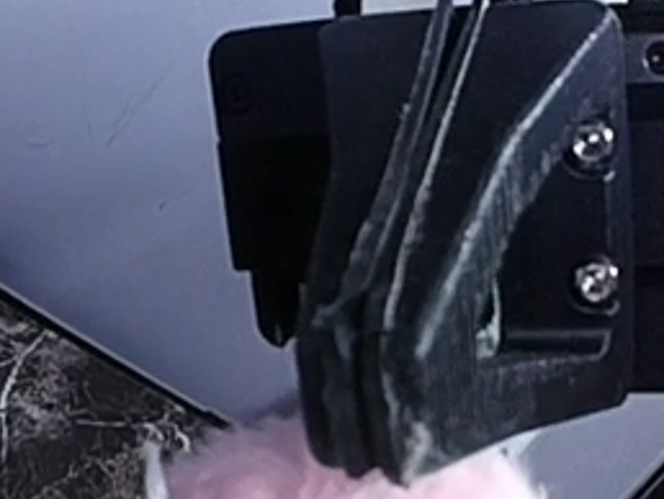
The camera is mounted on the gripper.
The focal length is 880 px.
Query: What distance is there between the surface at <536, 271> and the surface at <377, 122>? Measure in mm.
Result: Looks like 38 millimeters.
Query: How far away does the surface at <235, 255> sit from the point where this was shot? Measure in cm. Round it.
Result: Depth: 17 centimeters.
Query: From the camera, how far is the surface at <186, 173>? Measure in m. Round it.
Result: Around 0.70 meters.
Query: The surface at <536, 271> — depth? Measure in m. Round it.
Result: 0.13 meters or so.
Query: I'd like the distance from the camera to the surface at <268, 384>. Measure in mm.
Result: It's about 754 millimeters away.
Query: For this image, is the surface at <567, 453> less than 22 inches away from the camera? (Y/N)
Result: N
